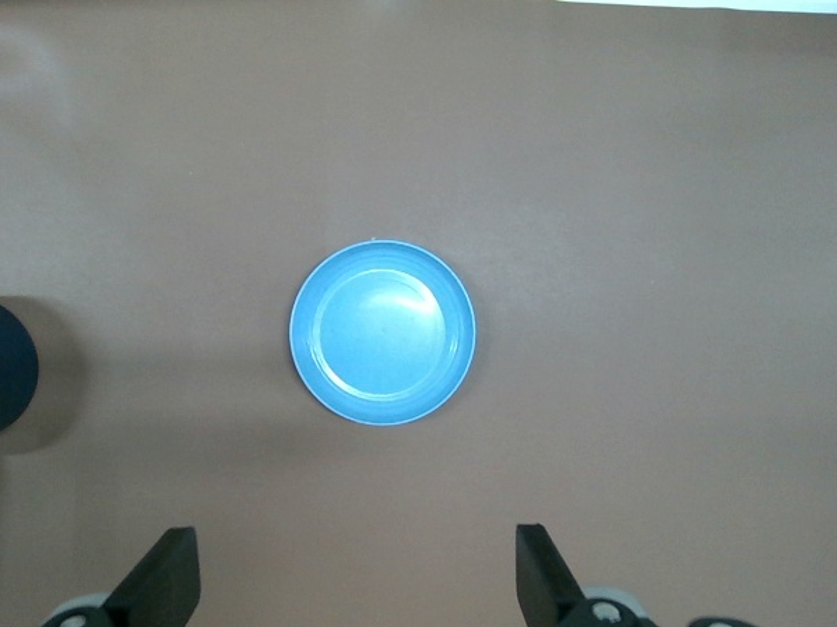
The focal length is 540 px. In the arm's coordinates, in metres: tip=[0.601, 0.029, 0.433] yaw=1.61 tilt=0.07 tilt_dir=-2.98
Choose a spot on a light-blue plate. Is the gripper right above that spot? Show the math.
Light-blue plate: pixel (382, 317)
Spot straight below the gripper: (383, 373)
Gap right in the image ≈ -0.001 m
Gap up in the image ≈ 0.061 m
Image right, in the arm's axes = (cos(yaw), sin(yaw)) = (cos(1.61), sin(1.61)) = (-0.039, 0.999)
Image up, in the arm's axes = (-sin(yaw), cos(yaw)) = (-0.999, -0.039)
Move = gap right × image right + gap up × image up = -0.001 × (-0.039, 0.999) + 0.061 × (-0.999, -0.039) = (-0.061, -0.003) m
Goal = tip + move = (0.601, 0.029) + (-0.061, -0.003) = (0.540, 0.026) m
Length of the move = √((-0.061)² + (-0.003)²) = 0.061 m
Lined up (within 0.02 m)? 0.061 ≥ 0.02, so no
